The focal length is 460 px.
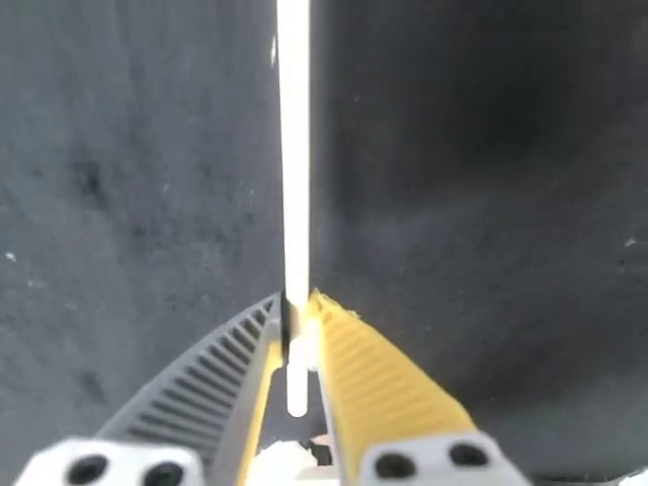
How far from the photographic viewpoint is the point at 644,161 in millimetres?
132

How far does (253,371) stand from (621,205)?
0.121 m

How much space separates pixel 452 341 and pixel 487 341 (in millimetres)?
14

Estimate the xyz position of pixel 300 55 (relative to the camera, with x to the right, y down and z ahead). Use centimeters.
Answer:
(-0.2, -3.5, 8.9)

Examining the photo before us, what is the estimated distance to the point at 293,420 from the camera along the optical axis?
0.220m

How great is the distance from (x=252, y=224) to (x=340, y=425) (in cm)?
7.4

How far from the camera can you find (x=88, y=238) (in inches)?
5.79

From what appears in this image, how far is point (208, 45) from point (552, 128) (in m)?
0.092

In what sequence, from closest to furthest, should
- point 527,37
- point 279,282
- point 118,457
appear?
point 118,457 → point 527,37 → point 279,282

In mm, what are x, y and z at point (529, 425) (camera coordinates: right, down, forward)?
(105, 92, 226)

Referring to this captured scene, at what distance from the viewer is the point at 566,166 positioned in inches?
5.22

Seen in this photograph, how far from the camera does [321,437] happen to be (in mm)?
231

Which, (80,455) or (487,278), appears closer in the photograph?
(80,455)

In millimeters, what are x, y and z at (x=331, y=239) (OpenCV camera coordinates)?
(6, 1, 149)

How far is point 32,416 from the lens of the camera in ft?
0.703

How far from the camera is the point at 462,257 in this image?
0.154 m

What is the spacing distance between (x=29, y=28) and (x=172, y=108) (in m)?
0.036

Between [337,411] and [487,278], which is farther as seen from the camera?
[487,278]

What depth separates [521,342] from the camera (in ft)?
0.604

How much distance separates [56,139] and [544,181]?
13.8 cm

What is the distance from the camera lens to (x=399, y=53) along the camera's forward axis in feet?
0.368

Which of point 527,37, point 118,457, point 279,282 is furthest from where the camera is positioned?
point 279,282
